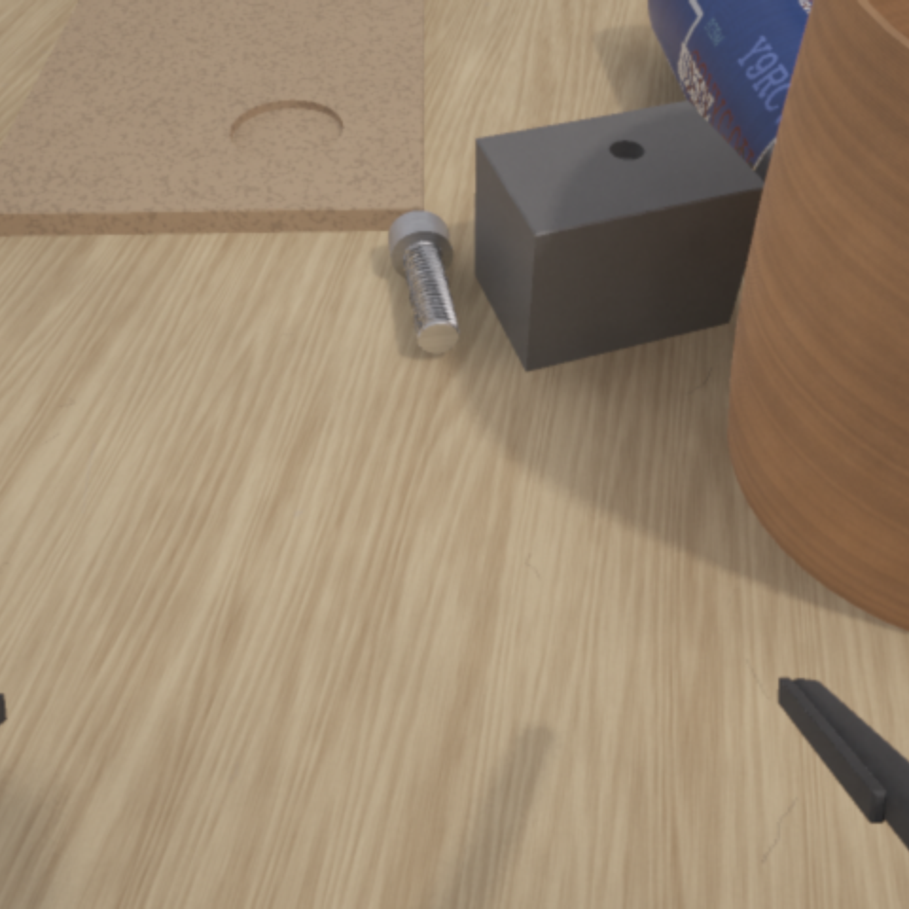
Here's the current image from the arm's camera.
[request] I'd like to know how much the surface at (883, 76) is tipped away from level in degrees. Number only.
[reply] 90
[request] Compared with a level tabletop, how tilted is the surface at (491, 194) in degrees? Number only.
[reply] 90
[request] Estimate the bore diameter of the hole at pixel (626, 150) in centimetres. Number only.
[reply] 0.9
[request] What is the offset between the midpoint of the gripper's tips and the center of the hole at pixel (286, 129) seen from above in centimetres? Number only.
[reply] 23.7
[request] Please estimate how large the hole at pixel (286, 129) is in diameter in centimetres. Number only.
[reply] 3.9
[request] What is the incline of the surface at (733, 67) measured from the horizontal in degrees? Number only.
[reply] 56
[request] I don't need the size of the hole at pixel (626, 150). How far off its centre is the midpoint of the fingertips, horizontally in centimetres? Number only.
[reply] 16.7
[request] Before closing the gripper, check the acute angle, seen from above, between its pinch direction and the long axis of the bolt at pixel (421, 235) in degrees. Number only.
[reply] 82
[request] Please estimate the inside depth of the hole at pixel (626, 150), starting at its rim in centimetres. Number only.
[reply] 0.5
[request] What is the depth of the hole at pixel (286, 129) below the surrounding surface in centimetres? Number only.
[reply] 0.3
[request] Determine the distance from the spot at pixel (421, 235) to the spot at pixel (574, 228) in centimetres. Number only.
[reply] 6.0
